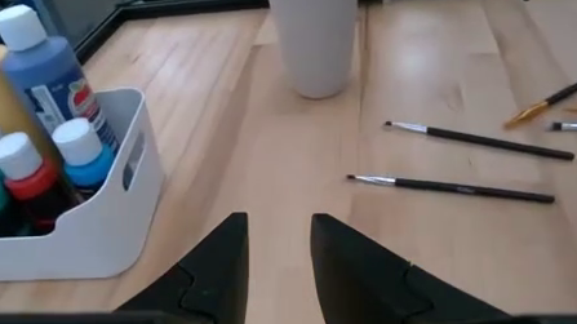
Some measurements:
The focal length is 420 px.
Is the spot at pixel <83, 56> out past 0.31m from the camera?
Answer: yep
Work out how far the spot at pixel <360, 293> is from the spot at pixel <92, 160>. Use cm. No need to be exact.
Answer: around 24cm
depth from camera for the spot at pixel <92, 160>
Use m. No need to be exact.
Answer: around 0.27m
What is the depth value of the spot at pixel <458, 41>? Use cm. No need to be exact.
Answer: around 48cm
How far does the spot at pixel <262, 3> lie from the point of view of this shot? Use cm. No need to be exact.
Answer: around 62cm
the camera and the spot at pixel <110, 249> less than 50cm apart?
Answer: yep
